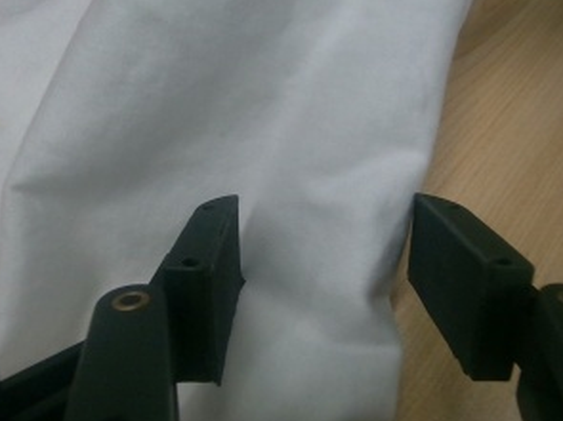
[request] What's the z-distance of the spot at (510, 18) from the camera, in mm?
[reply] 167 millimetres
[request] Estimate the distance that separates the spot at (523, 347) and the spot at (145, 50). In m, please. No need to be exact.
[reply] 0.10 metres
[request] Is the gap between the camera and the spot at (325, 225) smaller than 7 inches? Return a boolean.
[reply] true
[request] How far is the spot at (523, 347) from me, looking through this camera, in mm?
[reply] 70 millimetres
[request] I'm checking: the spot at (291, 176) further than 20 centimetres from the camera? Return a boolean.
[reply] false
